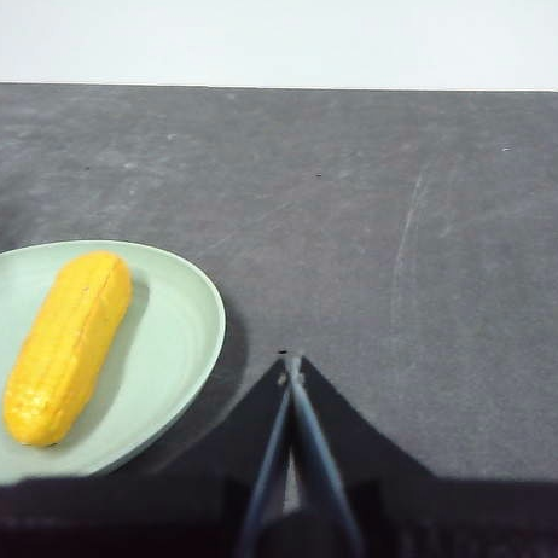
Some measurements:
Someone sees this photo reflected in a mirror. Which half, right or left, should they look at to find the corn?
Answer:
right
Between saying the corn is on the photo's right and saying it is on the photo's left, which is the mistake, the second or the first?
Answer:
the first
